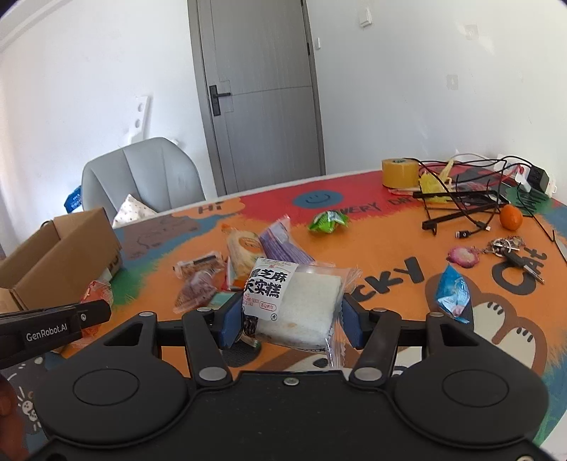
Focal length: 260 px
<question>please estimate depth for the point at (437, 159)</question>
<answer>Approx. 0.83 m</answer>
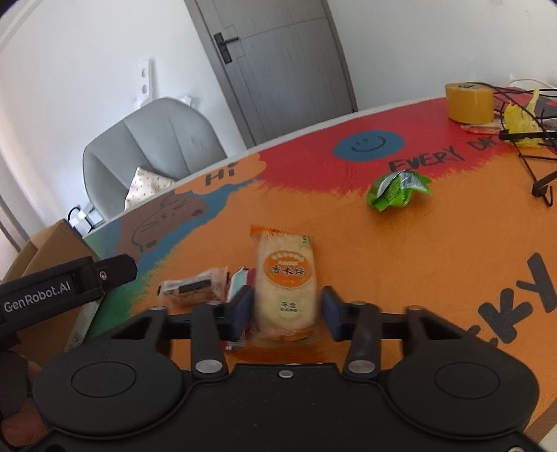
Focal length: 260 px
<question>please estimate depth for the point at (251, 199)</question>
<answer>Approx. 0.29 m</answer>
